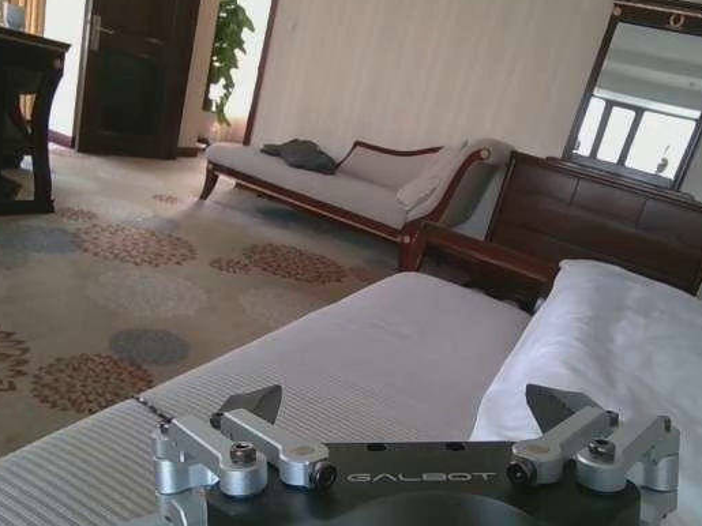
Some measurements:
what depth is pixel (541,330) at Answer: 1.05 metres
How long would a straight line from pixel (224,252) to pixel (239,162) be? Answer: 0.97 metres
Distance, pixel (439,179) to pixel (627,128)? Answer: 1.19 metres
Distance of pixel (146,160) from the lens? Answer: 4.45 metres
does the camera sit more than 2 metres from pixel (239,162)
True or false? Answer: true
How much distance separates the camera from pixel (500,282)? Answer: 3.11 metres
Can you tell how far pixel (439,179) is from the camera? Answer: 3.05 metres
